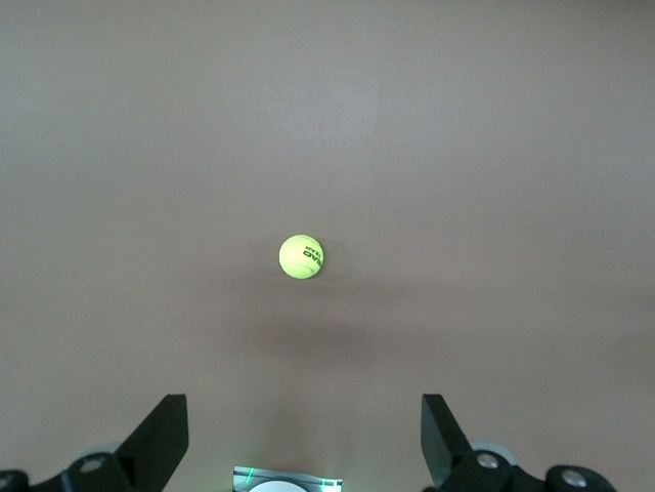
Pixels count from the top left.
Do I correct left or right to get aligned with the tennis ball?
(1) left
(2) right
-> (1) left
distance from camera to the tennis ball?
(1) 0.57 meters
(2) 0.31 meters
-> (1) 0.57 meters
